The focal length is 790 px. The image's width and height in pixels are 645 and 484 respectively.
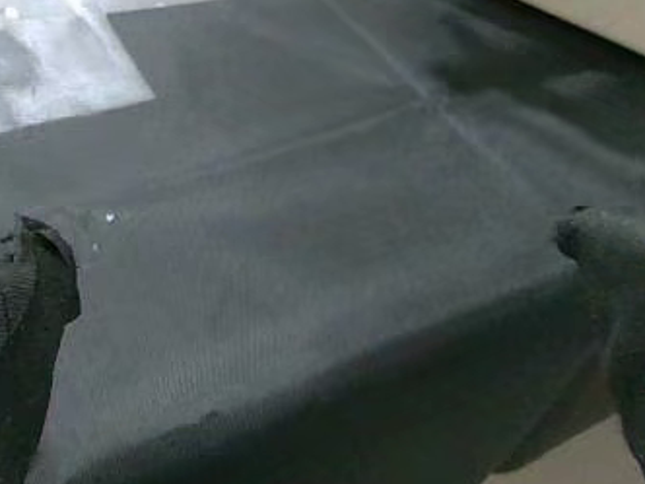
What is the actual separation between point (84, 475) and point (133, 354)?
2.5 cm

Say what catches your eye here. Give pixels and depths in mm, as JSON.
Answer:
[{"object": "cloth", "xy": [282, 197], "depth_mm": 201}]

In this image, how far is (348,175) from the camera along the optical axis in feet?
0.694

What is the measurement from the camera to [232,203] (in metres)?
0.196

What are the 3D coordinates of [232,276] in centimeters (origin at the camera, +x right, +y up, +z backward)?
(-2.1, -0.8, -18.0)

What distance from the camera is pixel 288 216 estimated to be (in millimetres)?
197

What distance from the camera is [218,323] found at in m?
0.171

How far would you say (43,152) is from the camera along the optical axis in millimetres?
195

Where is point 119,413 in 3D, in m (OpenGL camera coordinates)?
(-0.039, -0.033, -0.152)

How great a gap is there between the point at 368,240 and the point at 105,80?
0.088m

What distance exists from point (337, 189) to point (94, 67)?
0.080 meters

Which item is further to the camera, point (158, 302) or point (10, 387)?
point (158, 302)

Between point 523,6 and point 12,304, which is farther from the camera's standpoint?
point 523,6

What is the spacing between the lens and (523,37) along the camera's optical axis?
0.279 m

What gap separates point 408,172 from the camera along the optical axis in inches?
8.57

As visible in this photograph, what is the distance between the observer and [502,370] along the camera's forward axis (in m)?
0.206

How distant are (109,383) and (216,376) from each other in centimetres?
2.1

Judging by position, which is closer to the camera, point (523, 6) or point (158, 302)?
point (158, 302)
